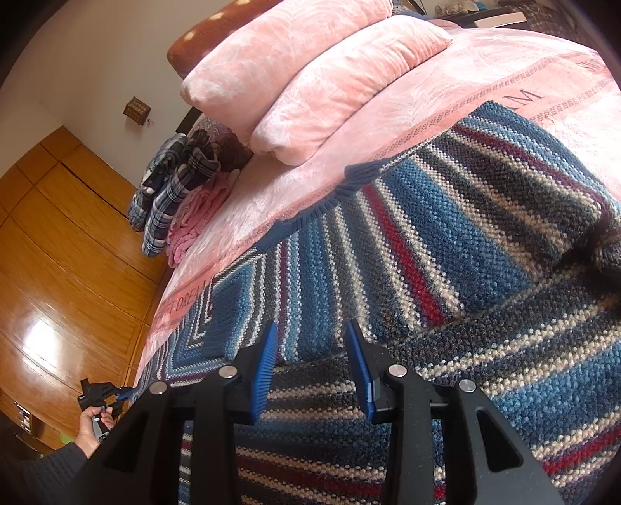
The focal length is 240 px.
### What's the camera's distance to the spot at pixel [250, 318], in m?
It's about 0.249 m away.

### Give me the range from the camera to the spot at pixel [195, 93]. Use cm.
That's 33.8 cm.

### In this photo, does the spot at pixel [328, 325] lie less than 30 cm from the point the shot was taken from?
yes

